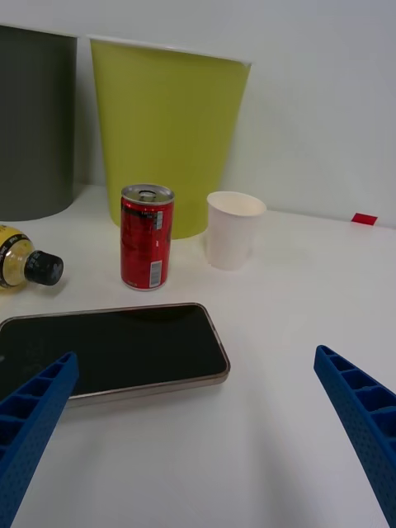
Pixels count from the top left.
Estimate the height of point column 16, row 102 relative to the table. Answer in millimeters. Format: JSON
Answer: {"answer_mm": 153}
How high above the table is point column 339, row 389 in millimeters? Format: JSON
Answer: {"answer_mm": 127}
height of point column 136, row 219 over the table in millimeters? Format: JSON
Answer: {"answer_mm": 88}
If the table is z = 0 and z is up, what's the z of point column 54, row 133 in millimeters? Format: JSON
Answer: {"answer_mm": 115}
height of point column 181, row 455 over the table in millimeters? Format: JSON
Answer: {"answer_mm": 0}
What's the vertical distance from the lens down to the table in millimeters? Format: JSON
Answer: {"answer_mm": 225}
